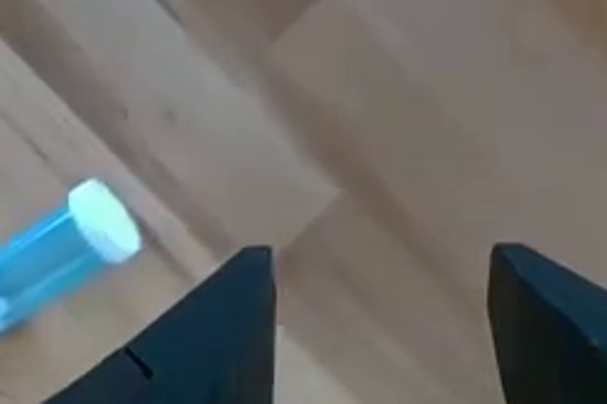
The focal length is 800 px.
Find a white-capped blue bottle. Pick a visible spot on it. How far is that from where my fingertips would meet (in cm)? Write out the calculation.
Where the fingertips would meet: at (395, 273), depth ≈ 10.9 cm
White-capped blue bottle: at (84, 238), depth ≈ 24.0 cm
Ahead = object depth − fingertip depth = 24.0 − 10.9 = 13.1 cm
Right of the fingertips ≈ -8.2 cm
Down from the fingertips ≈ 1.2 cm
Total distance = √(ahead² + right² + down²) = √(13.1² + (-8.2)² + 1.2²) = 15.5 cm
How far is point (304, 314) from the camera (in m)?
0.256
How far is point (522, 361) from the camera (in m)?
0.092
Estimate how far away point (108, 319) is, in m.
0.257
